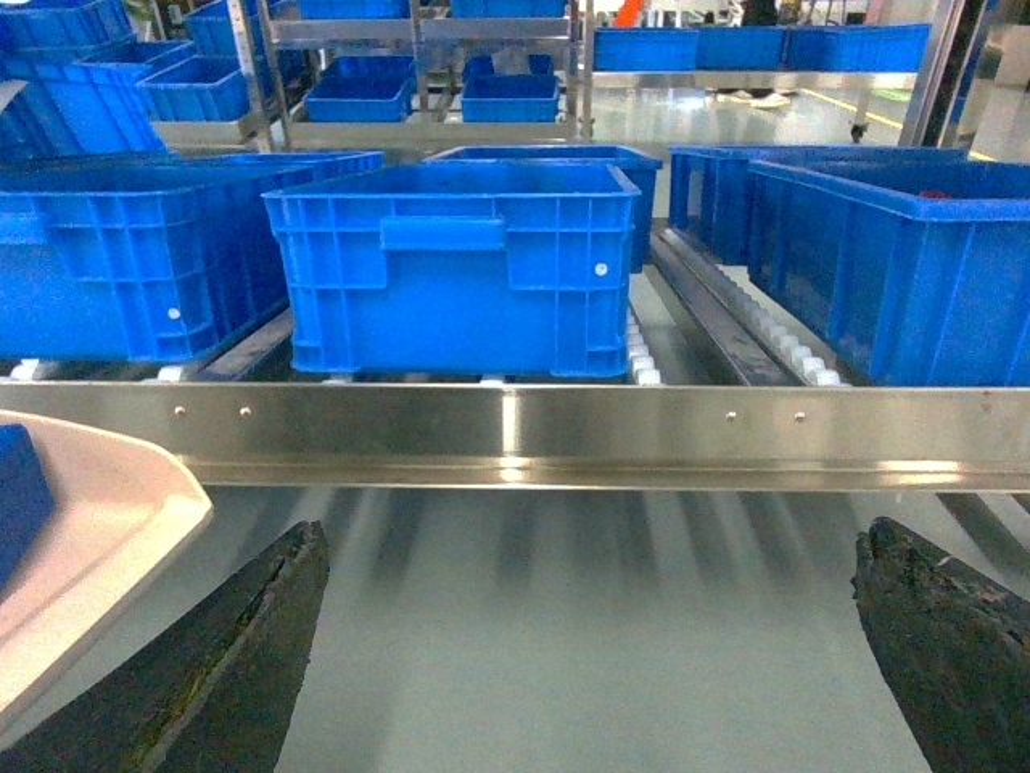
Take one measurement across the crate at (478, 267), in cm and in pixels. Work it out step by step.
True span ≈ 29.9 cm
Edges: (286, 265), (629, 270)
Apparent span = √((629 − 286)² + (270 − 265)²) = 343 px
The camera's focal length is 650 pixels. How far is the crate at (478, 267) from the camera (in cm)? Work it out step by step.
Distance = focal length × true span ÷ apparent span = 650 × 29.9 ÷ 343 = 56.7 cm
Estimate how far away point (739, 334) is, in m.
0.66
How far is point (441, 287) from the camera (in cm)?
56.3
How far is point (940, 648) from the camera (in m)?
0.08
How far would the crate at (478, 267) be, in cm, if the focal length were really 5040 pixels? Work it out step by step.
Distance = focal length × true span ÷ apparent span = 5040 × 29.9 ÷ 343 = 439.3 cm
